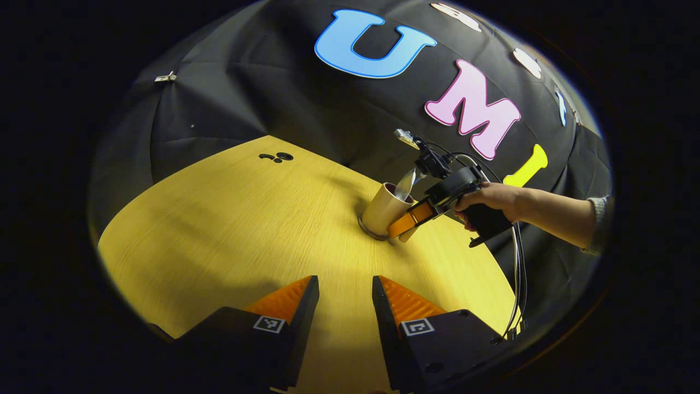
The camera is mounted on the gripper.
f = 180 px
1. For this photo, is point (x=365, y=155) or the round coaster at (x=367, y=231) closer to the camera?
The round coaster at (x=367, y=231)
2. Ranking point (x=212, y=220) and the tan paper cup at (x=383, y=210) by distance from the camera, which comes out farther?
The tan paper cup at (x=383, y=210)
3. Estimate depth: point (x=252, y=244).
About 20.1 cm
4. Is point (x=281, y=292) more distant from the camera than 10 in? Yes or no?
No
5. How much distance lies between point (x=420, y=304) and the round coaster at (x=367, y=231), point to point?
About 26.6 cm
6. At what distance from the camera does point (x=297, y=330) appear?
About 6.6 cm
